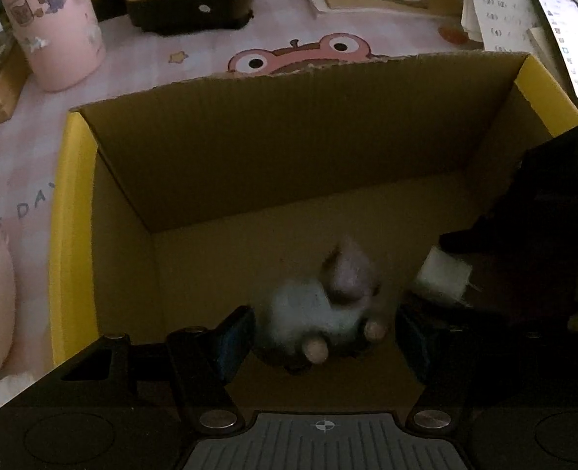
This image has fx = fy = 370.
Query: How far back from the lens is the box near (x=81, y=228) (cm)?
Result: Somewhere near 12 cm.
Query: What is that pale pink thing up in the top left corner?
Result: A pink container
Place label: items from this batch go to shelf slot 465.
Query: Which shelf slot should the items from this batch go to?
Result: Slot 465
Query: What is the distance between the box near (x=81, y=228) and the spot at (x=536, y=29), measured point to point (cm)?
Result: They're about 44 cm apart.
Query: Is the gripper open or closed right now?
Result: It is open, with a gap between its two black fingers.
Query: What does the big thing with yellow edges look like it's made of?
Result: Cardboard
